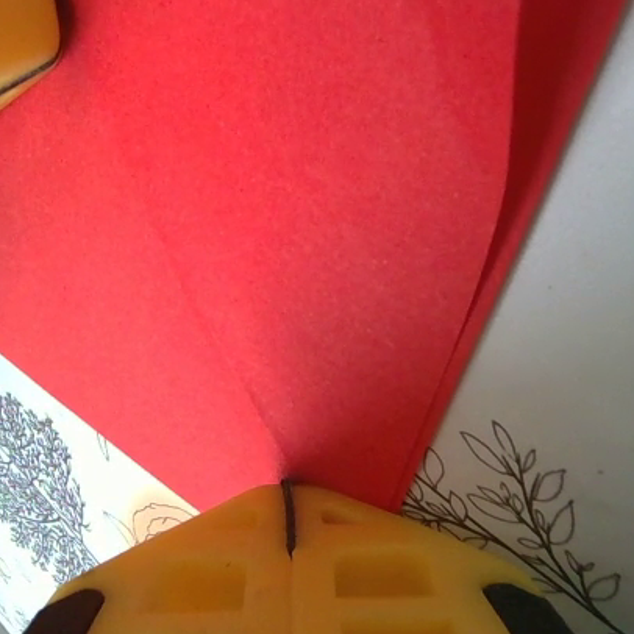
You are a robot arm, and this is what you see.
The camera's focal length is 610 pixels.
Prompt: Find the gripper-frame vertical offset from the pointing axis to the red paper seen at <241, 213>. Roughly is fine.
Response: up 5 centimeters

